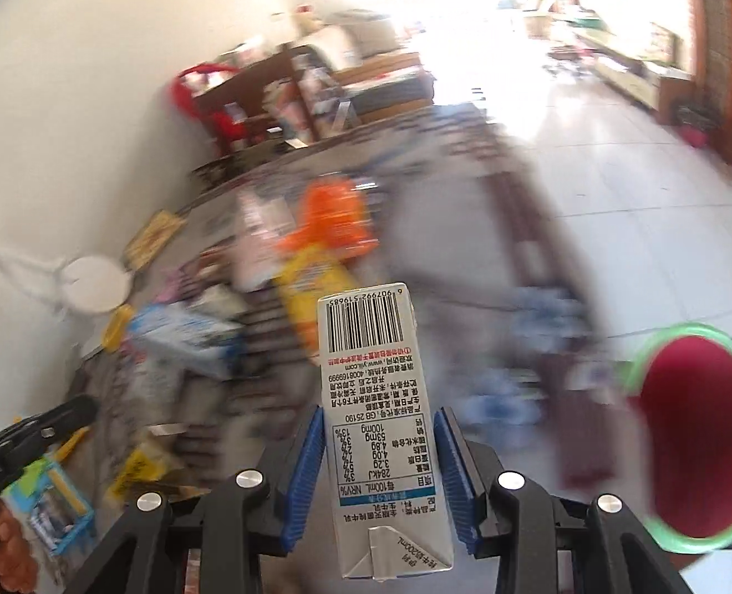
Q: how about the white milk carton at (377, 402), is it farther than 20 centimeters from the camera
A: No
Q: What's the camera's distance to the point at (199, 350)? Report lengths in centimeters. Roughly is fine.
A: 32 centimeters
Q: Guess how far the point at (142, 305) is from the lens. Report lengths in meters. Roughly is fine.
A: 0.54 meters
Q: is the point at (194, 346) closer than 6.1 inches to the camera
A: No
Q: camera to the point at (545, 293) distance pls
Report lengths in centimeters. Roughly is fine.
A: 27 centimeters
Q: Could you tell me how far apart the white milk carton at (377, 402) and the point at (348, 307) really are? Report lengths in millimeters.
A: 39 millimeters
